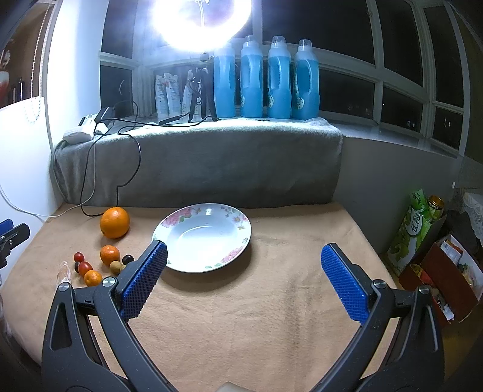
Q1. how far the spot at [229, 259] from the floral white plate at [202, 237]
Report lengths in centimeters. Answer in a sentence.
A1. The actual distance between the spot at [229, 259] and the floral white plate at [202, 237] is close to 9.6 cm.

Q2. Which is nearest the camera out of the floral white plate at [202, 237] and the spot at [306, 334]? Answer in a sentence.
A2. Looking at the floral white plate at [202, 237] and the spot at [306, 334], what sits nearer the lens is the spot at [306, 334].

Q3. Find the distance between the spot at [102, 173] and the big orange at [114, 222]. Report lengths in centimeters. Answer in a sentence.
A3. The big orange at [114, 222] lies at a distance from the spot at [102, 173] of about 17.6 cm.

Q4. I want the one farther from the camera, the big orange at [114, 222] or the spot at [387, 104]. Answer in a sentence.
A4. Between the big orange at [114, 222] and the spot at [387, 104], the one lying at greater depth is the spot at [387, 104].

Q5. how far between the spot at [115, 134] and the spot at [387, 104]
Report lengths in centimeters. Answer in a sentence.
A5. A string stretched from the spot at [115, 134] to the spot at [387, 104] would measure 164.8 cm.

Q6. Is the spot at [229, 259] at a shallower depth than the spot at [115, 134]?
A6. yes

Q7. From where the camera sits, does the spot at [173, 285] lie nearer than the spot at [102, 173]?
A7. yes

Q8. Say how far the spot at [310, 248] is from the spot at [173, 285]. Report lengths in centimeters. Answer in a sentence.
A8. The distance of the spot at [310, 248] from the spot at [173, 285] is about 23.9 cm.

